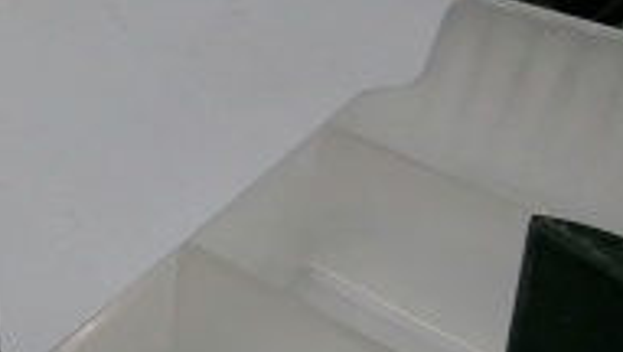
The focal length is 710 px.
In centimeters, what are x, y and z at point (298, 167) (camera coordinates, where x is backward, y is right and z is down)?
(-23.2, -0.5, -0.2)

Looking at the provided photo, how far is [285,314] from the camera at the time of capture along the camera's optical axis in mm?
167

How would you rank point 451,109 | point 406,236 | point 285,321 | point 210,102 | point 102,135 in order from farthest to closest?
point 210,102 > point 102,135 > point 451,109 > point 406,236 > point 285,321

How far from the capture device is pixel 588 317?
93 mm

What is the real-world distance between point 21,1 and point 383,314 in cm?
30.5

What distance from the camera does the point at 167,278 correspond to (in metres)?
0.180

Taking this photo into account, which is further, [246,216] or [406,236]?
[406,236]

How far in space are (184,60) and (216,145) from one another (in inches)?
3.14

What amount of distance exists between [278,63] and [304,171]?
16.8 centimetres

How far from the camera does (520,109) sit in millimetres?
256

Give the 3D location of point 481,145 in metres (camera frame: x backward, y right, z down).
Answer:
(-0.266, 0.058, -0.010)

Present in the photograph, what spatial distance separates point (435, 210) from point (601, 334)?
0.137 metres

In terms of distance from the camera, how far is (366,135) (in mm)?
272

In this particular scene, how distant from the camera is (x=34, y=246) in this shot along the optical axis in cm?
25.7

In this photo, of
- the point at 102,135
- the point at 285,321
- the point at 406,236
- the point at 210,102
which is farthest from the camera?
the point at 210,102

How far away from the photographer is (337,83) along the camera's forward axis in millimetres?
381

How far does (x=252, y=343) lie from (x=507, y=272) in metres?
0.090

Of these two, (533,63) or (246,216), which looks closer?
(246,216)

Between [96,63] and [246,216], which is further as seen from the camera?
[96,63]

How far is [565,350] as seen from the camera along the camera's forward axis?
3.81 inches

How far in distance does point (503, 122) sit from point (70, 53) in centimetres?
23.3

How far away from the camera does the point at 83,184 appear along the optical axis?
0.290 m

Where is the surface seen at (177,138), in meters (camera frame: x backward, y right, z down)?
(-0.324, -0.062, -0.017)
